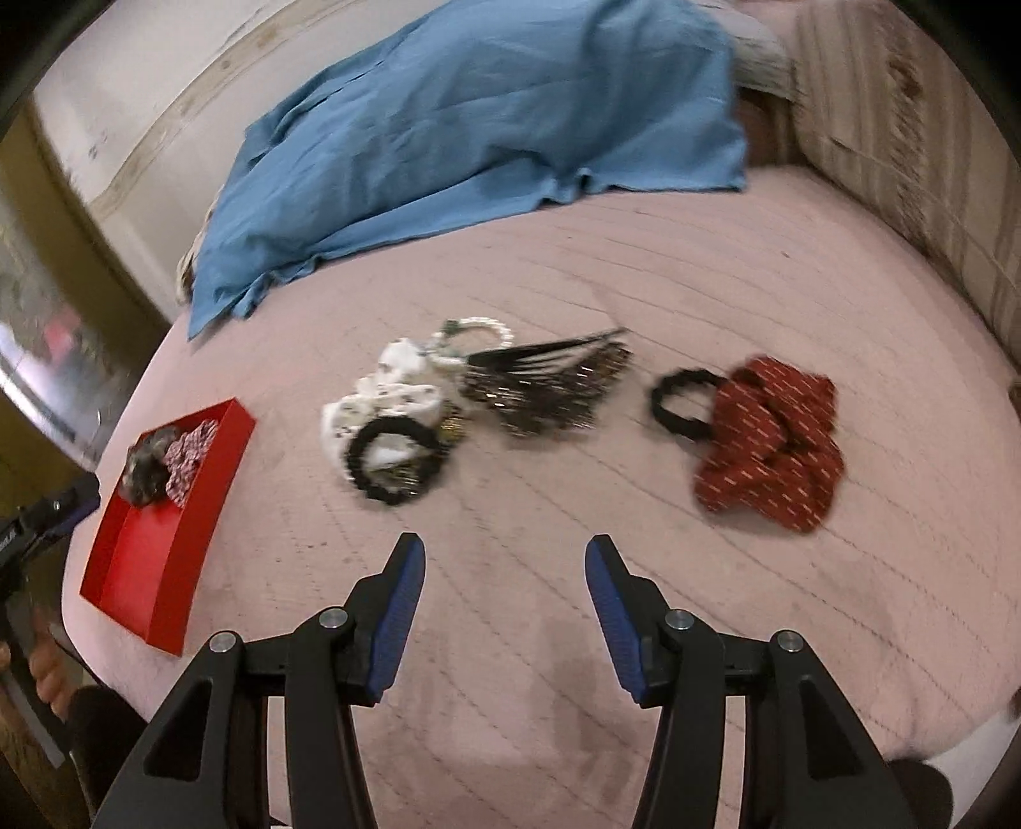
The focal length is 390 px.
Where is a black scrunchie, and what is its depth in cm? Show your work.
Position in the image: (409, 427)
Edge pixels: (354, 438), (432, 481)
Size in the image = sqrt((432 - 354)^2 + (481 - 438)^2) = 89 px
Physical size: about 5.3 cm
Depth = focal length * physical size / size in the image = 390 * 5.3 / 89 = 23.2 cm
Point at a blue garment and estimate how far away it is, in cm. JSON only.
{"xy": [491, 108], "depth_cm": 36.5}
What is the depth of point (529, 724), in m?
0.136
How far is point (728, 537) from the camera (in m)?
0.157
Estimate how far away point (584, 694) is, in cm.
13.8
